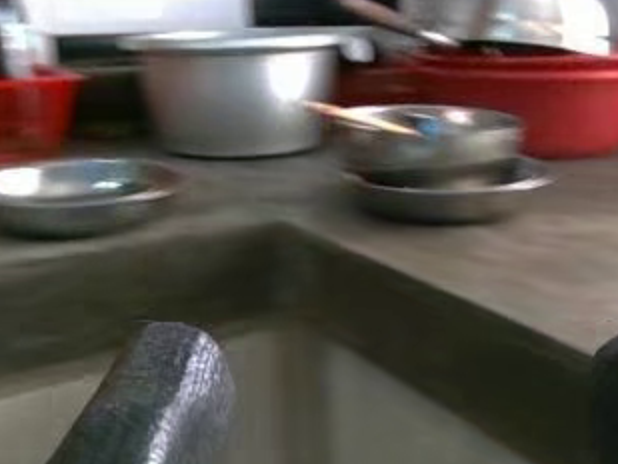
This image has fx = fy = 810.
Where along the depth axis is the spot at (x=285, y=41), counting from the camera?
81.7 cm
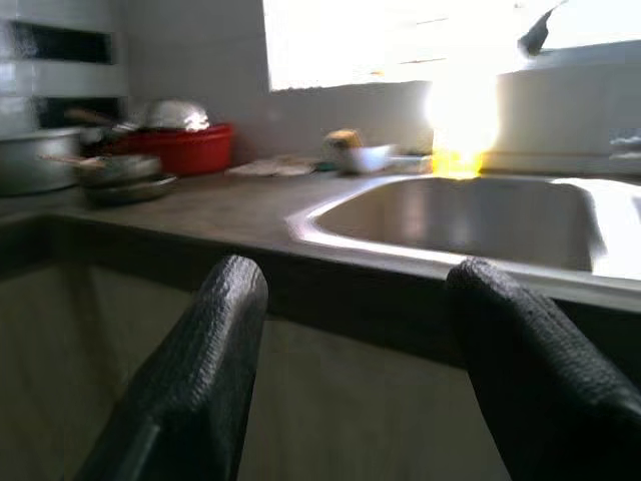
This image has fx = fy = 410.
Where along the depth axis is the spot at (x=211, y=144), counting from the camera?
97.5 cm
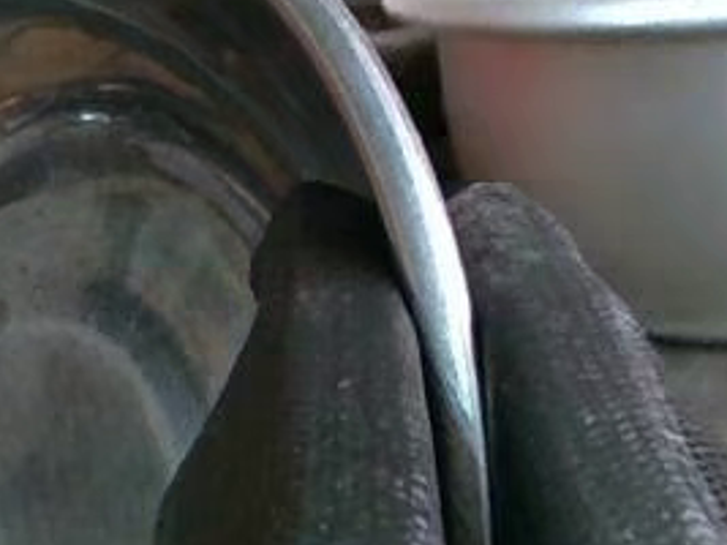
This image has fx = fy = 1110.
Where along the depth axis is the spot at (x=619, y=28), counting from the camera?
30.2 cm
